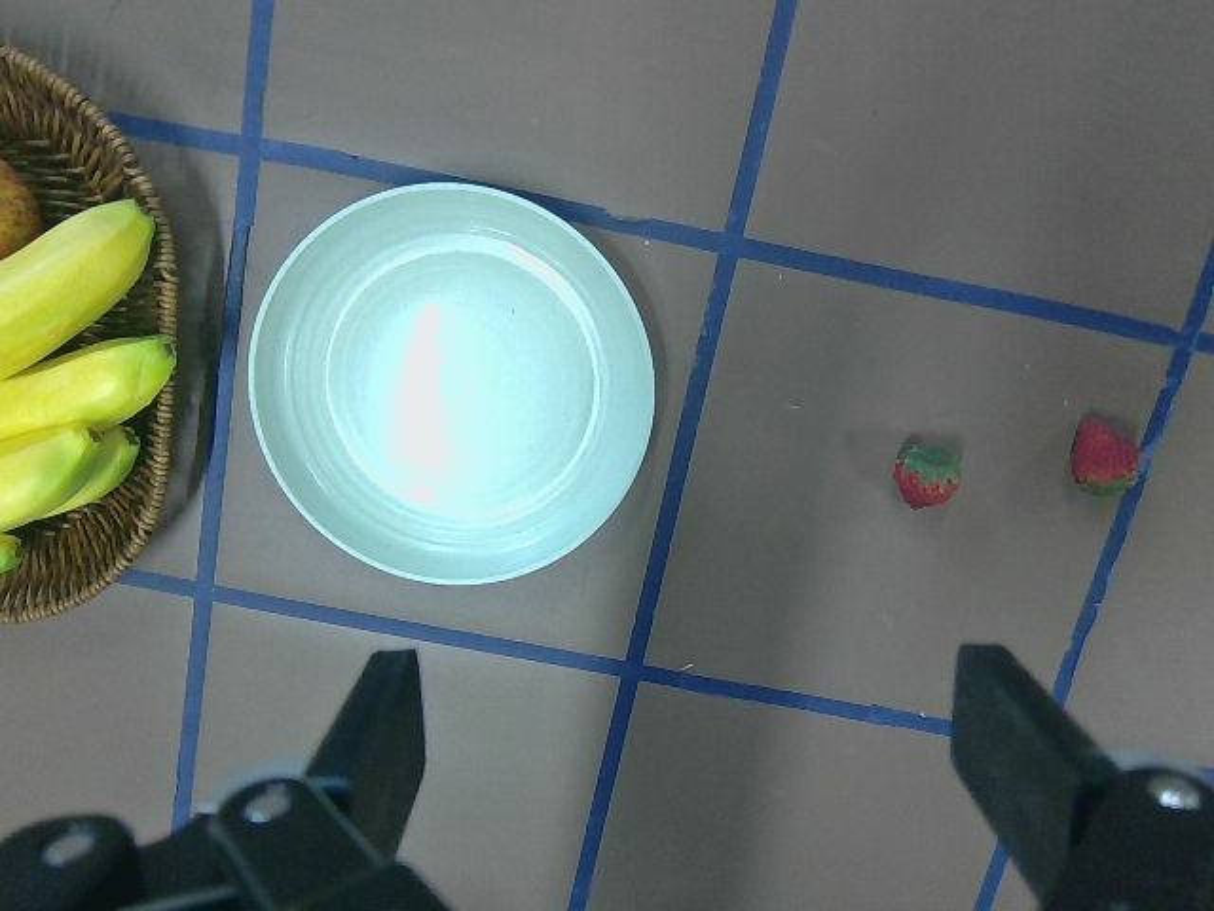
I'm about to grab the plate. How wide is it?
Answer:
Roughly 19.6 cm.
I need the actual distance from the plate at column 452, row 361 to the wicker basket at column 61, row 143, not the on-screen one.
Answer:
Roughly 20.7 cm.
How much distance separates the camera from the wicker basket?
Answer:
Roughly 41.6 cm.
